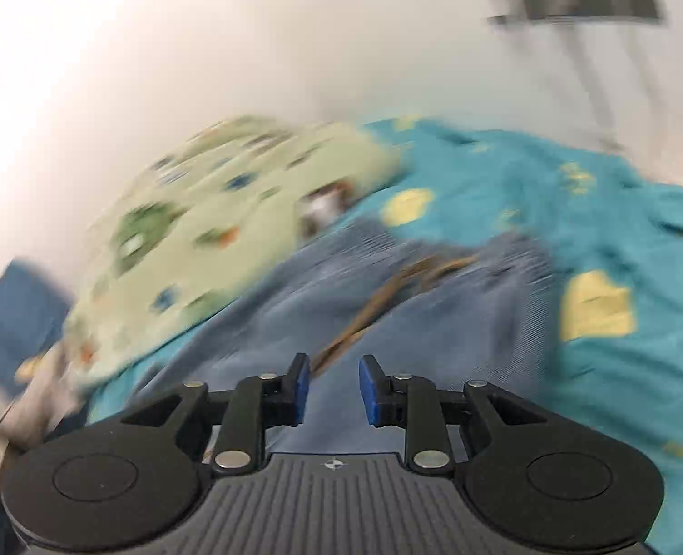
Which one is farther, camera-wise: the spot at x=473, y=22 or the spot at x=129, y=155?
Answer:
spot at x=129, y=155
Depth to the spot at x=289, y=154, please. Use centimetres. Roughly is fine. Just the number.
Answer:
70
Who's closer to the camera, the spot at x=236, y=443 or the spot at x=174, y=73?
Answer:
spot at x=236, y=443
So how far is the spot at x=473, y=22 from the spot at x=386, y=169? Use centimetres. Roughly is fine. Just the number.
Answer:
27
